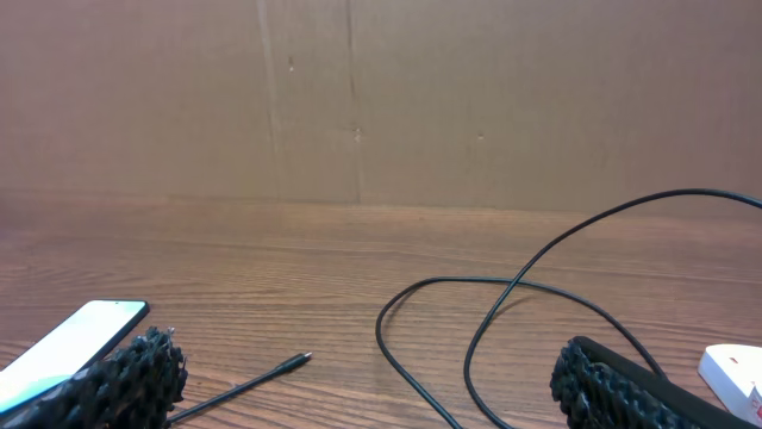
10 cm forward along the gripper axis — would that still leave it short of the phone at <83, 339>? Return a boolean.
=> true
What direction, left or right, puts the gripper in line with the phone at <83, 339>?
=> left
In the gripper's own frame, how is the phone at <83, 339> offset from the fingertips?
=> left by 28.6 cm; down by 19.4 cm; forward by 21.3 cm
